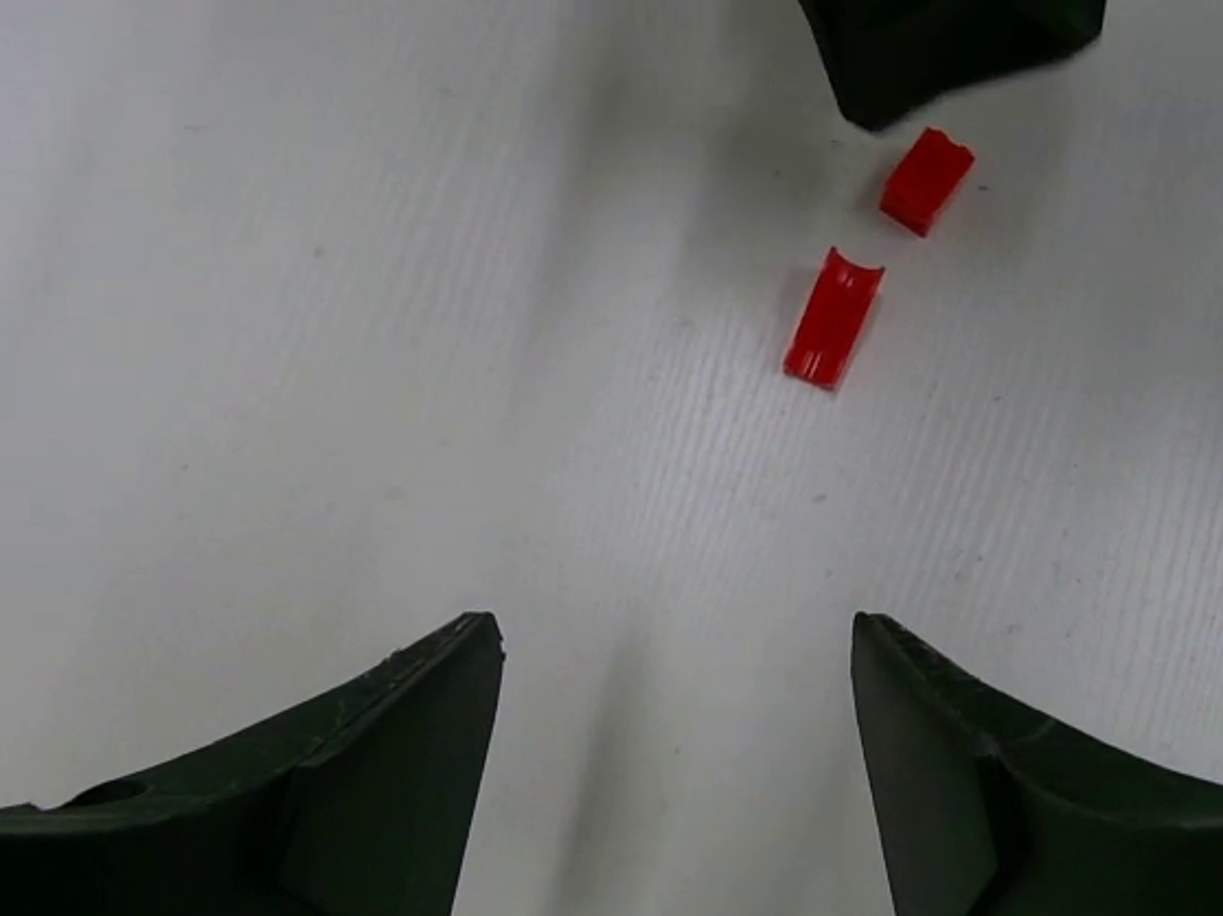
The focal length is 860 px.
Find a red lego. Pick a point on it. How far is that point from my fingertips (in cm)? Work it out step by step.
Where the fingertips would meet: at (669, 631), depth ≈ 14.9 cm
Red lego: at (939, 163), depth ≈ 22.9 cm
Ahead = object depth - fingertip depth = 22.9 - 14.9 = 8.0 cm
Right of the fingertips ≈ 6.9 cm
Down from the fingertips ≈ -11.7 cm
Total distance = √(ahead² + right² + down²) = √(8.0² + 6.9² + (-11.7)²) = 15.8 cm
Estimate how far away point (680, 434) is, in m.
0.243
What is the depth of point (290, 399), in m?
0.252
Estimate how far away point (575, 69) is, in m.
0.251
